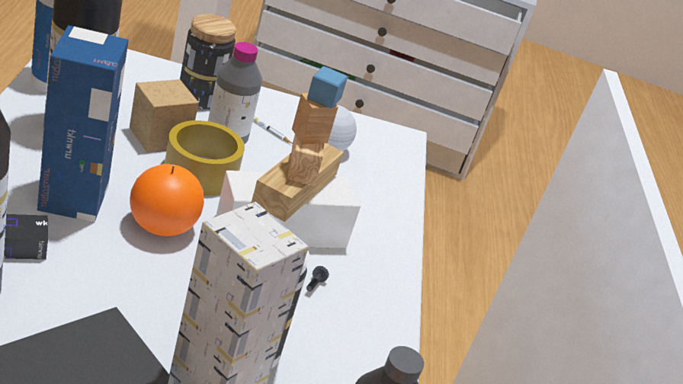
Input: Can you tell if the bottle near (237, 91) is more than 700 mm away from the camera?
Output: Yes
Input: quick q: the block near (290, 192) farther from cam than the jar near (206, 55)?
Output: No
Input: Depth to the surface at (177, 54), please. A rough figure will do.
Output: 2142 mm
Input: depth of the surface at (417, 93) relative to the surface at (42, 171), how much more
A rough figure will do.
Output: 1821 mm
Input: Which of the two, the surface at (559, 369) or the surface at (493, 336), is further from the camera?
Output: The surface at (493, 336)
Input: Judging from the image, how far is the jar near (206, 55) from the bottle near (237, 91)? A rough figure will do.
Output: 89 mm
